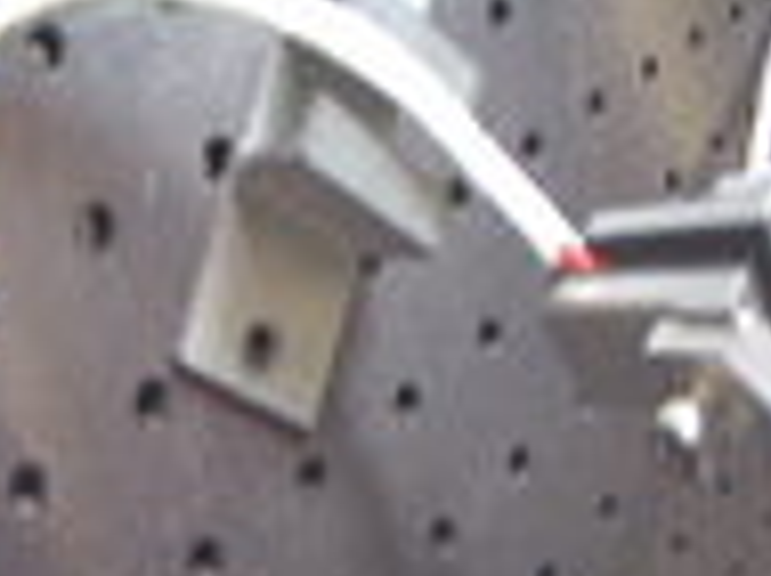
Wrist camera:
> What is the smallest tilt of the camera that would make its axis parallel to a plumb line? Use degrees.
34
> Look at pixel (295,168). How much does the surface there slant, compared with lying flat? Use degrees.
88
